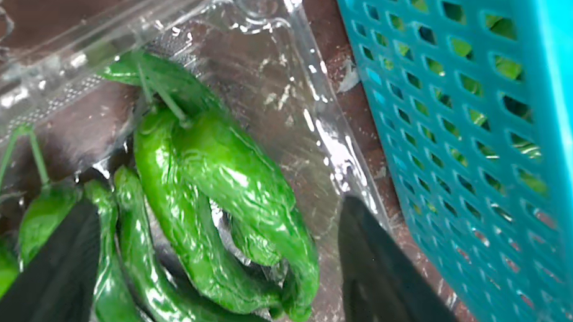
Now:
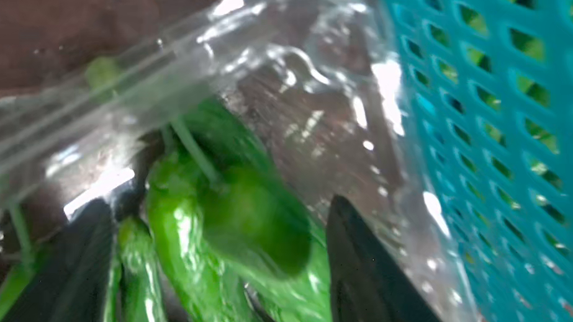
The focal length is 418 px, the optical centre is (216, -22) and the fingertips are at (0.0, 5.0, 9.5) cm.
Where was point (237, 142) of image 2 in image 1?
[203, 100]
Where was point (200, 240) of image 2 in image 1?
[177, 175]
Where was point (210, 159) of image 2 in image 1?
[181, 108]
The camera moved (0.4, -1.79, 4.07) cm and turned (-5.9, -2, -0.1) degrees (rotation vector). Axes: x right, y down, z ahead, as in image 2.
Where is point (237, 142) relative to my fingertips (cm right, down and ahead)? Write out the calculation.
Match in image 1: (203, 100)
Lens distortion: small
With the camera's turn undone = (203, 100) rotated by (5.9, 2, 0.1) degrees = (218, 54)
Shift in y = 54 − 142 = -88 px
Pixels from centre = 54 − (-22) = 76 px
Depth = (focal length × move down − pixels from centre × move ahead) / shift = (418 × (-1.79) − 76 × 4.07) / (-88) = (-748.22 − 309.32) / (-88) = -1057.54 / (-88) = 12.0 cm
Right of the camera ≈ 0.6 cm
Down from the camera ≈ 4.4 cm
From the fingertips = (right, down, depth) − fingertips = (0.6, 4.4, 12.0) − (0.0, 5.0, 9.5) = (0.6, -0.6, 2.5) cm
Between the fingers? no
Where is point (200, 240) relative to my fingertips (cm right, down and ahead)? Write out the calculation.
Match in image 1: (177, 175)
Lens distortion: small
With the camera's turn undone = (177, 175) rotated by (5.9, 2, 0.1) degrees = (193, 124)
Shift in y = 124 − 240 = -116 px
Pixels from centre = 124 − (-22) = 146 px
Depth = (focal length × move down − pixels from centre × move ahead) / shift = (418 × (-1.79) − 146 × 4.07) / (-116) = (-748.22 − 594.22) / (-116) = -1342.44 / (-116) = 11.6 cm
Right of the camera ≈ -0.4 cm
Down from the camera ≈ 6.8 cm
From the fingertips = (right, down, depth) − fingertips = (-0.4, 6.8, 11.6) − (0.0, 5.0, 9.5) = (-0.4, 1.8, 2.1) cm
Between the fingers? no
